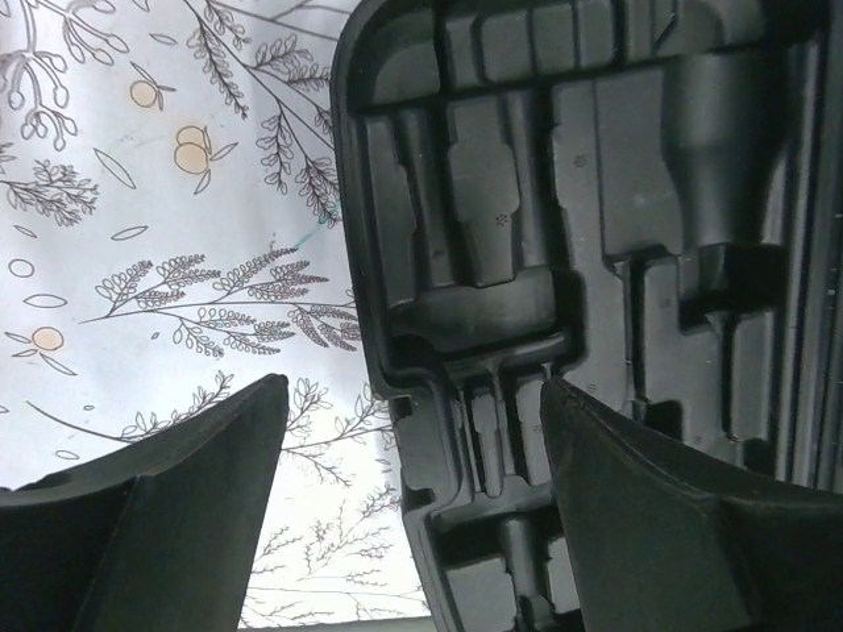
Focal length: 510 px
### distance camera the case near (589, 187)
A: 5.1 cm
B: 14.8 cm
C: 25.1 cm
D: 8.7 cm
B: 14.8 cm

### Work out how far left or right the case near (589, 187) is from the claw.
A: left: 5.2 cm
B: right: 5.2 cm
B: right: 5.2 cm

